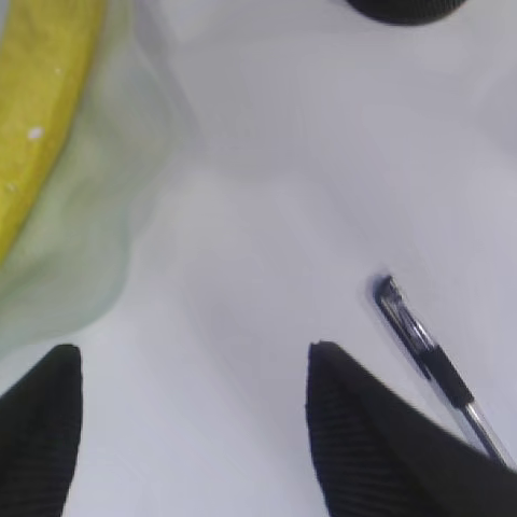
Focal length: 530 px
1. To set a cup down as far from the yellow banana as possible, which side of the image should it go on, right or left?
Right.
2. To push the yellow banana off the farther of the photo's left and right edges, which side of it do I poke, right or left?
Left.
